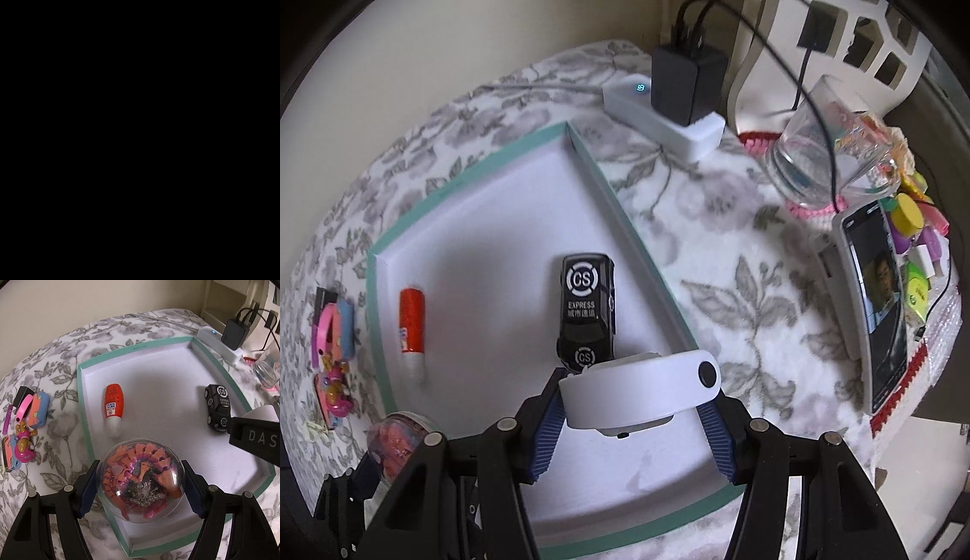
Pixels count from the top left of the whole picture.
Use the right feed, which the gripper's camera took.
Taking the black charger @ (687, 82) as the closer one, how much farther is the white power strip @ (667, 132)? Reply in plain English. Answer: by 5.7cm
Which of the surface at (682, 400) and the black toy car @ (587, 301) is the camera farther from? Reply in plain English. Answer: The black toy car @ (587, 301) is farther.
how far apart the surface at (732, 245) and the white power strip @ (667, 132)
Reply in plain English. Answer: 10.8cm or so.
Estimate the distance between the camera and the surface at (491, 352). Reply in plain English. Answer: Somewhere near 16.5cm.
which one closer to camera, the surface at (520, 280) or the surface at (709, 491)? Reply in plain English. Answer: The surface at (709, 491) is nearer.
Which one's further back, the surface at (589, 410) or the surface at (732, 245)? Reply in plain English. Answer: The surface at (732, 245) lies farther out.
